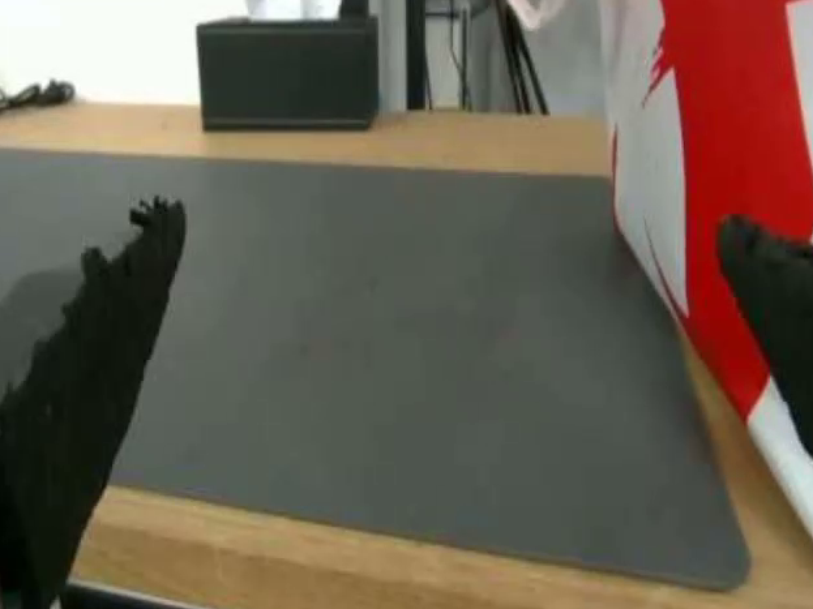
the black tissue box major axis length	21 cm.
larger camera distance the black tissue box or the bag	The black tissue box.
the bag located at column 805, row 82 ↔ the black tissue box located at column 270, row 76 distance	62 cm.
